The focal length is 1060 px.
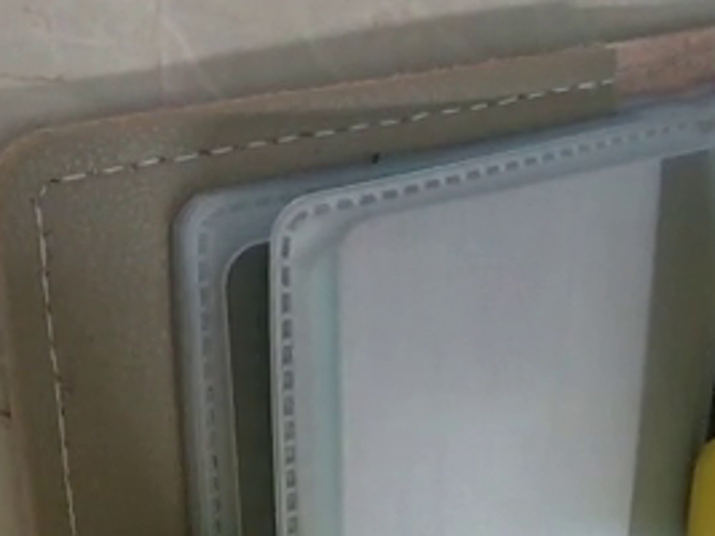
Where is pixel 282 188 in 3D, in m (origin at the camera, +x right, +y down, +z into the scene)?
(-0.006, -0.007, 0.088)

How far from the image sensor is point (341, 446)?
9.7cm

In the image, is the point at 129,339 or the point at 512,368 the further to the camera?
the point at 512,368

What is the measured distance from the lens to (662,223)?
11.4 cm

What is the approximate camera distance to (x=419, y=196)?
0.095m

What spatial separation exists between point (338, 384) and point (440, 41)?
0.032 metres

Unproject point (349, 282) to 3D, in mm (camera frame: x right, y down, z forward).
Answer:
(-1, 1, 93)

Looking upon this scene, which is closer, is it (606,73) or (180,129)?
(180,129)

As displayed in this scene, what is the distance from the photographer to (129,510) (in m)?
0.089

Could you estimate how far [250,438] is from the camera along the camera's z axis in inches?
3.63

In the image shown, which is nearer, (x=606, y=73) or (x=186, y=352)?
(x=186, y=352)

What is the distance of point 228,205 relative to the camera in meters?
0.085

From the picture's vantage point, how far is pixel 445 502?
105mm

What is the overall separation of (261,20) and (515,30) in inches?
1.07

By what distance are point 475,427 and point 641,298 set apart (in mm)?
23

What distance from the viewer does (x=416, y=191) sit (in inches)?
3.74

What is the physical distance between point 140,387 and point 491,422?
0.122ft

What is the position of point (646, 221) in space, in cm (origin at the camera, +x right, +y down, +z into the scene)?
(2.9, -0.5, 11.3)

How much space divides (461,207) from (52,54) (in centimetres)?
4.1

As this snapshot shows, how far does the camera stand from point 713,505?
0.379 ft
